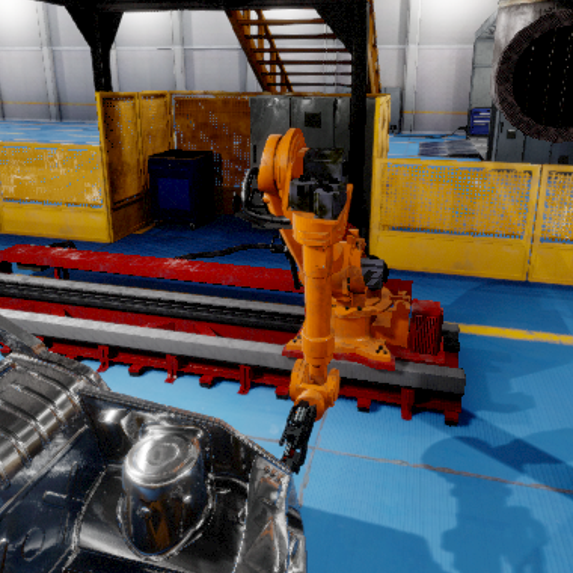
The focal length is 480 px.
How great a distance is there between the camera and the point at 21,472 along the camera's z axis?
183cm

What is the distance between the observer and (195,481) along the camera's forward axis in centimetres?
196

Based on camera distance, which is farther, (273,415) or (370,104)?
(370,104)

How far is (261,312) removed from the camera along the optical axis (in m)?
4.76

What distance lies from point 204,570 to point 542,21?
8.55ft

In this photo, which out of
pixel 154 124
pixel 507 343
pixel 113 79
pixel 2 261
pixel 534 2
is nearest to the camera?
pixel 534 2

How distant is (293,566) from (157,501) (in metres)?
0.55

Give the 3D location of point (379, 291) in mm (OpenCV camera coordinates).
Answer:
(744, 16, 3836)

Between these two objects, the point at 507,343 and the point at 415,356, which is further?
the point at 507,343

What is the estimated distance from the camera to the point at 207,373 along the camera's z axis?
4246 mm

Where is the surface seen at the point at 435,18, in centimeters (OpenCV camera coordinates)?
(685, -1231, 2015)

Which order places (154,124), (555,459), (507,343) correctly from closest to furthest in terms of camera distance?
(555,459)
(507,343)
(154,124)

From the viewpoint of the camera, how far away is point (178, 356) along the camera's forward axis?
4.27 m

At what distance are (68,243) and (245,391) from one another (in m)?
3.32

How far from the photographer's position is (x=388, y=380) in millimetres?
3742

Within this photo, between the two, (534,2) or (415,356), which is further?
(415,356)

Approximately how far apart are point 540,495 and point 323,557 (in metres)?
1.40

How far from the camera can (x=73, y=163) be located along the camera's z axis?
7.26 meters

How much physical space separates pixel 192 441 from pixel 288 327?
2.49m

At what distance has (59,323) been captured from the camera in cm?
443

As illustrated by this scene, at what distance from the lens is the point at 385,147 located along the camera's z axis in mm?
7466

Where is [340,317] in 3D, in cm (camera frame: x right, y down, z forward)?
(40, 20, 362)

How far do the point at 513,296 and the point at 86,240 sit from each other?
6208mm
